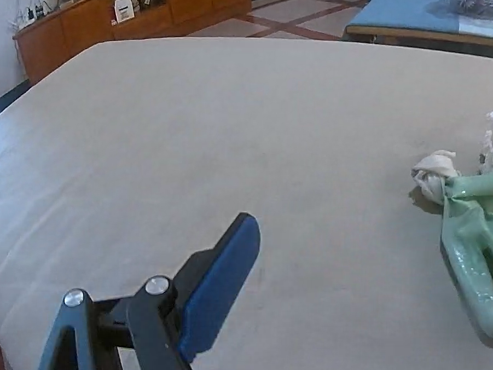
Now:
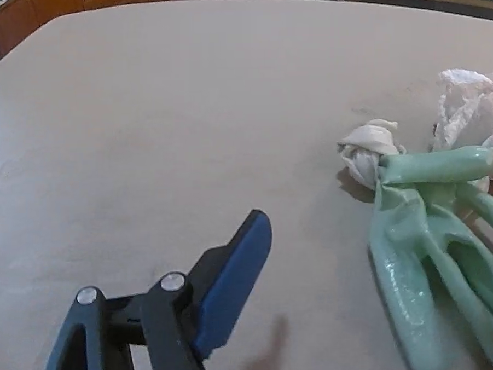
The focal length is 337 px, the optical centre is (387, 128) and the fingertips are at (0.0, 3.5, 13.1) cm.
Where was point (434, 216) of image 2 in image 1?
[489, 219]
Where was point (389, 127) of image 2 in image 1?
[449, 156]
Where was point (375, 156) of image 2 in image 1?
[442, 178]
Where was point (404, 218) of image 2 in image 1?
[469, 221]
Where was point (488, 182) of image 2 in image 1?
out of view
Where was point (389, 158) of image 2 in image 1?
[453, 179]
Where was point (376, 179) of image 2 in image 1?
[443, 195]
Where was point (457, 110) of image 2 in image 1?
out of view
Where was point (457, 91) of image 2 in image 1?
out of view
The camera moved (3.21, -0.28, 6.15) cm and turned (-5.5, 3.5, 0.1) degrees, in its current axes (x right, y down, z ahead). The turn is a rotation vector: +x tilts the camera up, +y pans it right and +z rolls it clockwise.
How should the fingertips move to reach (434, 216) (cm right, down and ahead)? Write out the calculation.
Same point in image 1: (489, 219)
Lens distortion: too large to triangulate
Depth ≈ 16.3 cm
Right of the camera = (x - centre x) * depth / focal length = (434 - 387) * 16.3 / 337 = 2.3 cm
Down from the camera = (y - centre y) * depth / focal length = (216 - 128) * 16.3 / 337 = 4.3 cm
From the fingertips = (right, down, depth) - fingertips = (2.3, 4.3, 16.3) - (0.0, 3.5, 13.1) = (2.3, 0.8, 3.2) cm
Would the fingertips close on that exact spot? no
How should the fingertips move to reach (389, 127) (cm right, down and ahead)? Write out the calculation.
Same point in image 1: (449, 156)
Lens distortion: small
Without the rotation = (449, 156) rotated by (5.5, -3.5, -0.1) degrees = (428, 123)
Shift in x = 428 - 389 = 39 px
Pixels from centre = 428 - 387 = 41 px
Depth = (focal length * move right - pixels from centre * move ahead) / shift = (337 * 3.21 - 41 * 6.15) / 39 = (1081.77 - 252.15) / 39 = 829.62 / 39 = 21.3 cm
Right of the camera = (x - centre x) * depth / focal length = (389 - 387) * 21.3 / 337 = 0.1 cm
Down from the camera = (y - centre y) * depth / focal length = (127 - 128) * 21.3 / 337 = -0.1 cm
From the fingertips = (right, down, depth) - fingertips = (0.1, -0.1, 21.3) - (0.0, 3.5, 13.1) = (0.1, -3.6, 8.2) cm
Would the fingertips close on that exact spot? no
